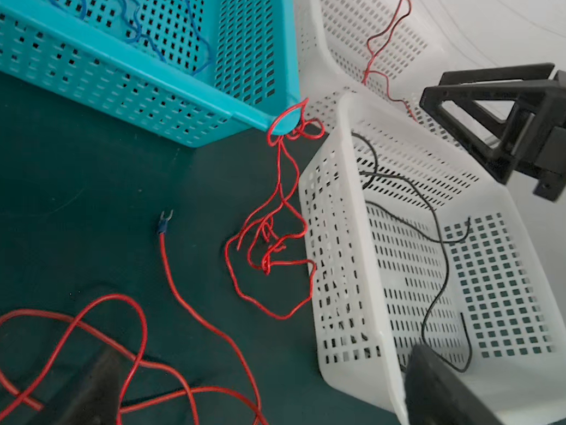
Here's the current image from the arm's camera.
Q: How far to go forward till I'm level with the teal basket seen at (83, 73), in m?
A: 0.187 m.
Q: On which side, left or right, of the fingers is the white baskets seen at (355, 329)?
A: Right.
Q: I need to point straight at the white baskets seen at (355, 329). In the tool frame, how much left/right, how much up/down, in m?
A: Right 0.076 m; down 0.146 m.
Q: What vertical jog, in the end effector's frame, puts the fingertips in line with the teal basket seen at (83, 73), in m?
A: Up 0.027 m.
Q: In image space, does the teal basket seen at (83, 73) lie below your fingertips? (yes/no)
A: No.
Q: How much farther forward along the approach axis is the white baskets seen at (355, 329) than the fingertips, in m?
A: 0.138 m.
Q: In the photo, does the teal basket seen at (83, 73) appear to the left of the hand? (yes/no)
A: Yes.
